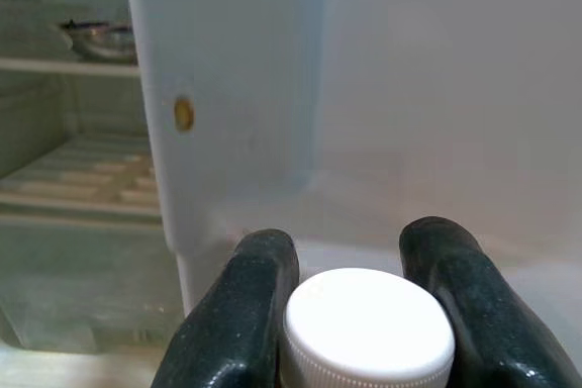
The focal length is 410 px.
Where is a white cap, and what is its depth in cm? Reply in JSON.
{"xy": [367, 344], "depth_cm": 6.1}
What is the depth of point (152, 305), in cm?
54.6
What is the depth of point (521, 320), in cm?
6.0
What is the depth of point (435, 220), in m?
0.095
